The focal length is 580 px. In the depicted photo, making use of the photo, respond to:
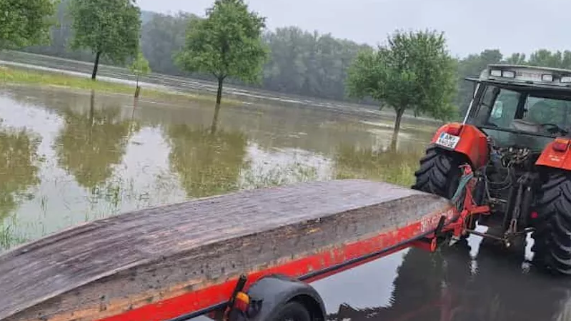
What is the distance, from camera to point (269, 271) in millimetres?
4033

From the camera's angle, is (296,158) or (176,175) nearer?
(176,175)

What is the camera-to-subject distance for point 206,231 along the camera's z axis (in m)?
4.06

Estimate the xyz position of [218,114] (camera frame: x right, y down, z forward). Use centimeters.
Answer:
(-308, -209, 2631)

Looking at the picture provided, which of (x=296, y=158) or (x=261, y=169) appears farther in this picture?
(x=296, y=158)

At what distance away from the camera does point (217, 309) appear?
3.75m

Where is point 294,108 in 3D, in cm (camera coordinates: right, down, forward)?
(59, -397, 4437)

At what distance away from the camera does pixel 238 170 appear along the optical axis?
11851mm

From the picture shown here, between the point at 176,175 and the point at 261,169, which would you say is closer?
the point at 176,175

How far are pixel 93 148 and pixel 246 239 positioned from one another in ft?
29.0

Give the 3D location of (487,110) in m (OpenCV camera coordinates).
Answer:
(2.76, -0.69, 8.33)

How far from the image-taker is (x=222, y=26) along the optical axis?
111ft

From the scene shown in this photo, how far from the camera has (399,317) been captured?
18.1 ft

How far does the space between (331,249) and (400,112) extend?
101 ft

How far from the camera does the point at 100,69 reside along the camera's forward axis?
61584 millimetres

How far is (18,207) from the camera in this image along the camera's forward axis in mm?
6835

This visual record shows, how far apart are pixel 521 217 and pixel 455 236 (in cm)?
127

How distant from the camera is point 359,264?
197 inches

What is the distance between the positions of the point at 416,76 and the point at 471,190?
91.2 ft

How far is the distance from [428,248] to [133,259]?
3555mm

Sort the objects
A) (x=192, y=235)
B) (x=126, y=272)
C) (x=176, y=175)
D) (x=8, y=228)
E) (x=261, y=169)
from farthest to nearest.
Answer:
(x=261, y=169), (x=176, y=175), (x=8, y=228), (x=192, y=235), (x=126, y=272)

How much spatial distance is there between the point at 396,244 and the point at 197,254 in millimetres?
2391

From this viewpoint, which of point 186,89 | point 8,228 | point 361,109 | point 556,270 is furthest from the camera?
point 361,109
